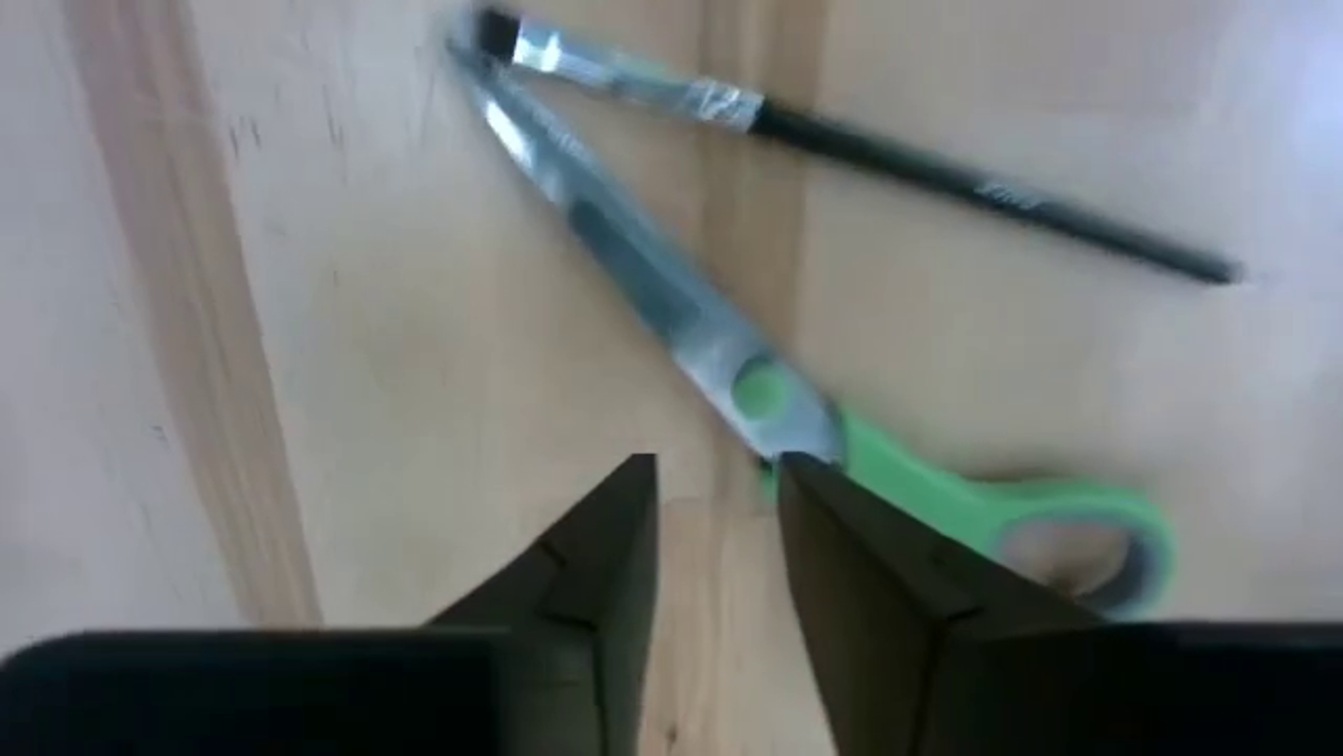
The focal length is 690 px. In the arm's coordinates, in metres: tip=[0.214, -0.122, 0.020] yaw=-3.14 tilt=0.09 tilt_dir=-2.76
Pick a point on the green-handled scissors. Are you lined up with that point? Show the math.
Green-handled scissors: pixel (762, 395)
Spot straight below the gripper: (708, 413)
Gap right in the image ~ 0.009 m
Gap up in the image ~ 0.006 m
Image right, in the arm's axes = (cos(yaw), sin(yaw)) = (cos(-3.14), sin(-3.14)) = (-1.000, -0.002)
Image up, in the arm's axes = (-sin(yaw), cos(yaw)) = (0.002, -1.000)
Move = gap right * image right + gap up * image up = 0.009 * (-1.000, -0.002) + 0.006 * (0.002, -1.000) = (-0.009, -0.006) m
Goal = tip + move = (0.214, -0.122) + (-0.009, -0.006) = (0.205, -0.128) m
Distance to move = sqrt((-0.009)**2 + (-0.006)**2) = 0.011 m
Lined up (within 0.02 m)? 0.011 < 0.02, so yes
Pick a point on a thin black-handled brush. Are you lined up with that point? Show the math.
Thin black-handled brush: pixel (534, 45)
Spot straight below the gripper: (708, 413)
Gap right in the image ~ -0.031 m
Gap up in the image ~ 0.068 m
Image right, in the arm's axes = (cos(yaw), sin(yaw)) = (cos(-3.14), sin(-3.14)) = (-1.000, -0.002)
Image up, in the arm's axes = (-sin(yaw), cos(yaw)) = (0.002, -1.000)
Move = gap right * image right + gap up * image up = -0.031 * (-1.000, -0.002) + 0.068 * (0.002, -1.000) = (0.031, -0.068) m
Goal = tip + move = (0.214, -0.122) + (0.031, -0.068) = (0.245, -0.190) m
Distance to move = sqrt(0.031**2 + (-0.068)**2) = 0.075 m
Lined up (within 0.02 m)? 0.075 >= 0.02, so no
